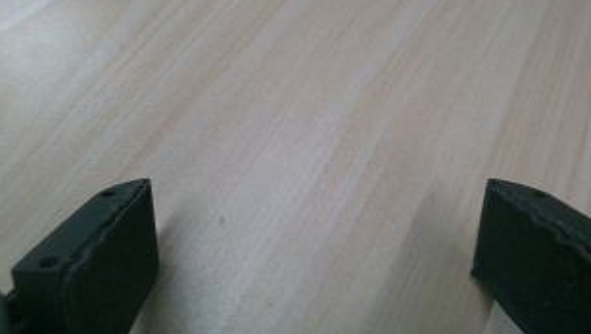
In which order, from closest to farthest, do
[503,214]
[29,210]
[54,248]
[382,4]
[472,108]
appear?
[54,248] < [503,214] < [29,210] < [472,108] < [382,4]

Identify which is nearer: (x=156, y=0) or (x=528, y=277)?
(x=528, y=277)

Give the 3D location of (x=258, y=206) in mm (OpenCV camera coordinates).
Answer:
(-10, 11, 111)

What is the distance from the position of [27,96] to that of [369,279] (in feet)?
0.377

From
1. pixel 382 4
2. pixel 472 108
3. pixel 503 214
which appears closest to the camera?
pixel 503 214

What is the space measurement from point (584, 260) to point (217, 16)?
0.419 feet

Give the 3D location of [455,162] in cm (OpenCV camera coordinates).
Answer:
(4.6, -0.1, 12.1)

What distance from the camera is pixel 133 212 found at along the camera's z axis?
0.077m

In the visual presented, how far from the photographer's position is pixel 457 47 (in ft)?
0.474

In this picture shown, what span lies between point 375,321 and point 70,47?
5.01 inches

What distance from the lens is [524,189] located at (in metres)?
0.084

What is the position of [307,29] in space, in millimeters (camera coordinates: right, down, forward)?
(4, -47, 145)

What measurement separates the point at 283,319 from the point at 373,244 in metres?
0.030

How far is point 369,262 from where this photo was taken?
105 millimetres

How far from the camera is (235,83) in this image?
131 millimetres

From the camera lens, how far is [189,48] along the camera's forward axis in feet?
0.452

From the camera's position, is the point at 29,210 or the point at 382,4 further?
the point at 382,4

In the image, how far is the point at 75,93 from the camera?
12.6 cm

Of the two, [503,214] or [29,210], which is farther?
[29,210]

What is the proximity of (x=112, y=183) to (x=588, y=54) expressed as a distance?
15.9 centimetres

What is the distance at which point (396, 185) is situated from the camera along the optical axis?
0.117m

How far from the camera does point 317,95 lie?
131 mm
